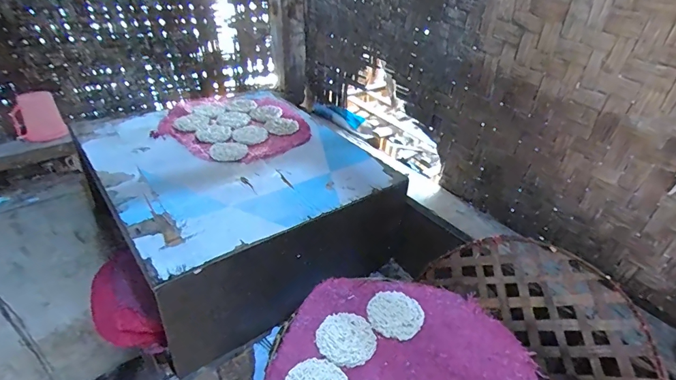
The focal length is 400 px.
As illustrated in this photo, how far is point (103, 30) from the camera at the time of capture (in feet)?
3.499

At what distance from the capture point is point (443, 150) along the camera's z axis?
1049mm

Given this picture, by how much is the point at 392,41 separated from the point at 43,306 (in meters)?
1.278

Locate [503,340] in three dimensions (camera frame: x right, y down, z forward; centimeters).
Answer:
(23.0, 20.9, 54.8)

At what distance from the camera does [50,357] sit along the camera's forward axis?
1.325 meters

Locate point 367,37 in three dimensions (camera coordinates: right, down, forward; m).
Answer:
(0.086, -0.439, 1.141)

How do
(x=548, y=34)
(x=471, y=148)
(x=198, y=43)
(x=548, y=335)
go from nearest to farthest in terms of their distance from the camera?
(x=548, y=335) → (x=548, y=34) → (x=471, y=148) → (x=198, y=43)

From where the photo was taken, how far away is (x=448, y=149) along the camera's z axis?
1030mm

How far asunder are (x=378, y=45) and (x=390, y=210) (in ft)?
1.703

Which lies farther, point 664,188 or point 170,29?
point 170,29

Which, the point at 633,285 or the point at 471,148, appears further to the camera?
the point at 471,148

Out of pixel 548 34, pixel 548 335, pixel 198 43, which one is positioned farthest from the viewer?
pixel 198 43

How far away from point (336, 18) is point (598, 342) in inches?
40.98

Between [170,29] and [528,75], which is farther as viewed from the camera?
[170,29]

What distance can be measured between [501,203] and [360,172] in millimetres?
370

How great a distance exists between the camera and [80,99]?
112.8 cm

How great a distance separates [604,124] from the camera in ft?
2.274

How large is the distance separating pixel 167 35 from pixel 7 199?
0.619 m

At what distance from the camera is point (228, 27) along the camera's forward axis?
49.57 inches

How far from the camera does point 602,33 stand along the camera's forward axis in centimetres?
64.2

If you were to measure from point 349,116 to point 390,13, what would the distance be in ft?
1.279

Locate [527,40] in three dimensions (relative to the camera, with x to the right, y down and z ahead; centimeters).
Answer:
(36.0, -28.4, 75.0)

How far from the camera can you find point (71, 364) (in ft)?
4.514
